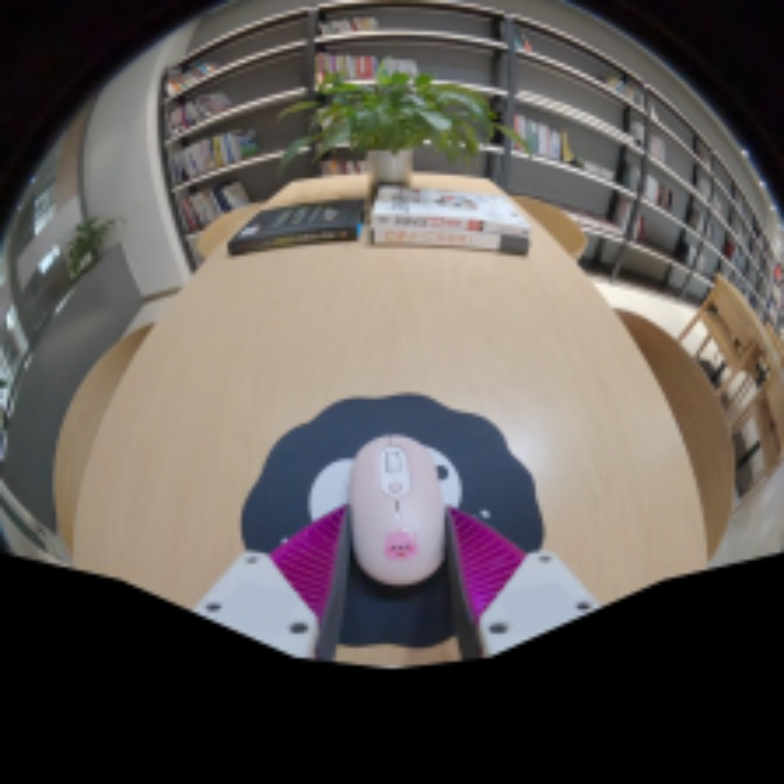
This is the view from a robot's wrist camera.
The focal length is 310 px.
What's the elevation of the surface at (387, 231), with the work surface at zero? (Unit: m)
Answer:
Approx. 0.026 metres
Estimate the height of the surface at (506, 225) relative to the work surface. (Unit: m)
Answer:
Approx. 0.050 metres
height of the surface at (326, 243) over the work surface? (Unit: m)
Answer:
Approx. 0.000 metres
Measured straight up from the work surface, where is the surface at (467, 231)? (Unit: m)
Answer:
Approx. 0.032 metres
